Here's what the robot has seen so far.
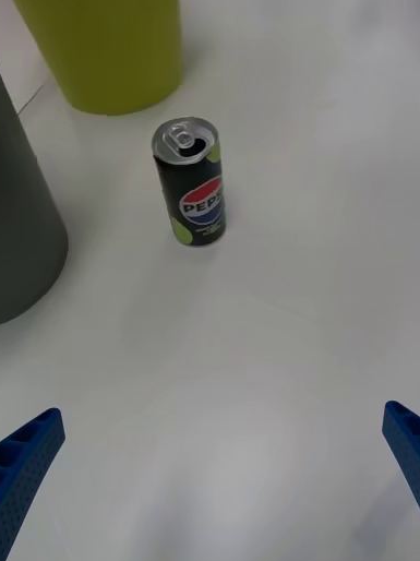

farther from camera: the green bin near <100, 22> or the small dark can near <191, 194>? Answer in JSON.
{"answer": "green bin"}
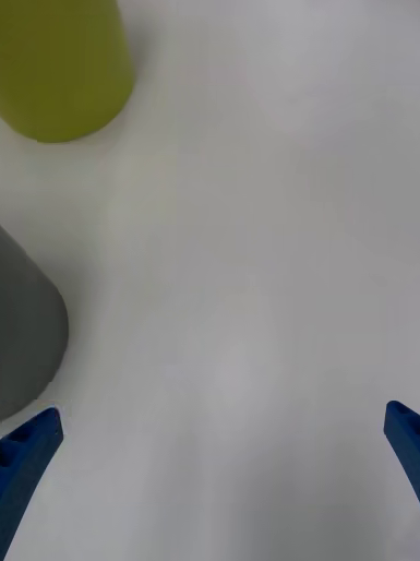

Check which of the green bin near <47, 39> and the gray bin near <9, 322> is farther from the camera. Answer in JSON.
{"answer": "green bin"}
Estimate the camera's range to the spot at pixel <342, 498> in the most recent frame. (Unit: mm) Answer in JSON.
{"answer_mm": 325}
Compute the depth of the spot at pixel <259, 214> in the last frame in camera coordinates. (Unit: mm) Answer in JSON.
{"answer_mm": 420}
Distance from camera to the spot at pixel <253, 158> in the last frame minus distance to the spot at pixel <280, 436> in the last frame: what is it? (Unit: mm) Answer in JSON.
{"answer_mm": 97}
